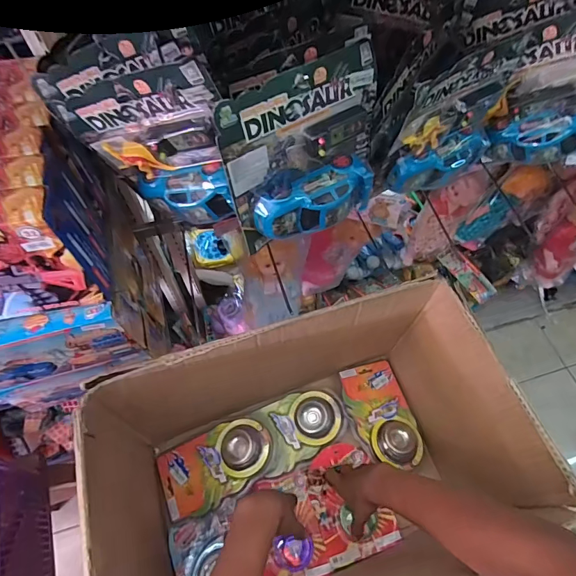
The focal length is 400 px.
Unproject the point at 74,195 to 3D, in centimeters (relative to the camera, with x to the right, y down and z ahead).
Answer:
(-29.2, -12.7, 54.5)

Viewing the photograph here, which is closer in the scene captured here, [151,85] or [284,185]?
[151,85]

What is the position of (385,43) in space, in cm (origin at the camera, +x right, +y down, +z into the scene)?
(14.7, -36.9, 59.9)

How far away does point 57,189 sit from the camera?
1.584ft

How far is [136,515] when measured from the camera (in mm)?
500

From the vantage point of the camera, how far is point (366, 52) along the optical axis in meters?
0.427

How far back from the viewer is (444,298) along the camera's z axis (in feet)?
1.697

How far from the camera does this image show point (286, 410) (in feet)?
2.300

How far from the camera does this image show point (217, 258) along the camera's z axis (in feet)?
4.852

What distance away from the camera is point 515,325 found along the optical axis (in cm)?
146.0

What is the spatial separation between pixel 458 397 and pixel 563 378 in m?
1.153

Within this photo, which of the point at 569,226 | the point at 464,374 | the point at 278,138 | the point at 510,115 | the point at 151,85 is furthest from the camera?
the point at 569,226

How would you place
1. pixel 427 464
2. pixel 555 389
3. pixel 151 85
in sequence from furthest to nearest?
pixel 555 389 > pixel 427 464 > pixel 151 85

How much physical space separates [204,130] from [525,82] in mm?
464

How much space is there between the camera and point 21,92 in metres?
0.518

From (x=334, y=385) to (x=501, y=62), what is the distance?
540 millimetres

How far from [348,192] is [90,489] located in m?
0.431

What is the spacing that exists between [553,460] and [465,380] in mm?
130

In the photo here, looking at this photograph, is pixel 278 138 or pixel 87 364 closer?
pixel 278 138

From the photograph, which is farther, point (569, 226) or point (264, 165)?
point (569, 226)

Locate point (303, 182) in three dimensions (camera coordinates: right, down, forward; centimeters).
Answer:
(1.9, -12.8, 48.1)

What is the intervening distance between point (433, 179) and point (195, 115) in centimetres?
35.5

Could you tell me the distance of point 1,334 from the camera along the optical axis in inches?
23.24
